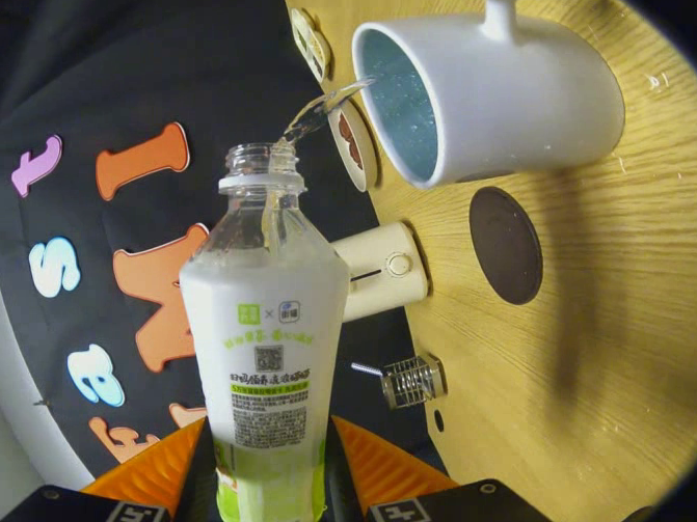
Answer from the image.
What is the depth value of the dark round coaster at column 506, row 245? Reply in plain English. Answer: About 19 cm.
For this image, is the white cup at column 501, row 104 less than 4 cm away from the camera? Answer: No
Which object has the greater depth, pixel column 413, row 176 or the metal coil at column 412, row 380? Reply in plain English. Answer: The metal coil at column 412, row 380 is farther.
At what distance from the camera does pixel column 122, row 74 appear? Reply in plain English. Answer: Maybe 68 cm.
